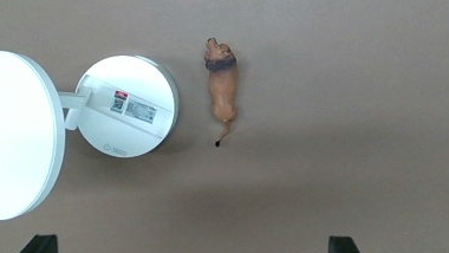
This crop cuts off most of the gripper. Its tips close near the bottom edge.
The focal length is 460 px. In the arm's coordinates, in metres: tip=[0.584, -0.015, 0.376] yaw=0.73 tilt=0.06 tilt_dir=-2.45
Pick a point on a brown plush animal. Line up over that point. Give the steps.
Brown plush animal: pixel (221, 63)
Spot straight below the gripper: (234, 102)
Offset right in the image ≈ -0.011 m
Offset up in the image ≈ 0.046 m
Image right, in the arm's axes = (cos(yaw), sin(yaw)) = (cos(0.73), sin(0.73)) = (0.745, 0.667)
Image up, in the arm's axes = (-sin(yaw), cos(yaw)) = (-0.667, 0.745)
Move = offset right × image right + offset up × image up = -0.011 × (0.745, 0.667) + 0.046 × (-0.667, 0.745) = (-0.039, 0.027) m
New position = tip + move = (0.584, -0.015) + (-0.039, 0.027) = (0.545, 0.012) m
Distance to move = √((-0.039)² + 0.027²) = 0.047 m
Lined up before the move (within 0.02 m)? 0.047 ≥ 0.02, so no
